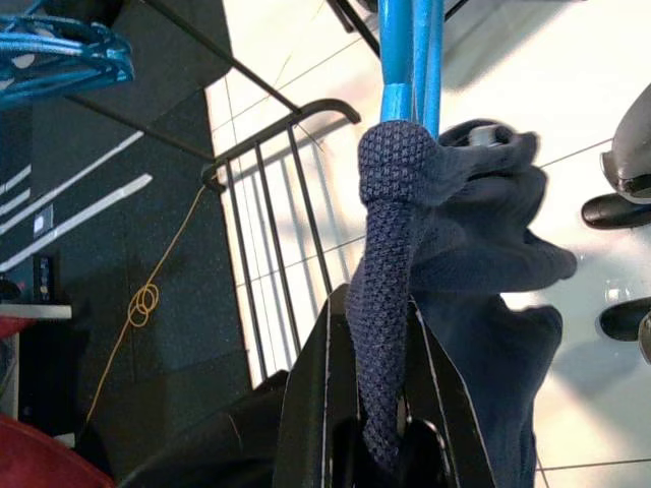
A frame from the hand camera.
Which is the far one, the point at (399, 215) or the point at (257, 223)?
The point at (257, 223)

For this image, determine the depth of the point at (397, 134).
~6.8 centimetres

what depth is the point at (261, 238) at
~117.3 centimetres

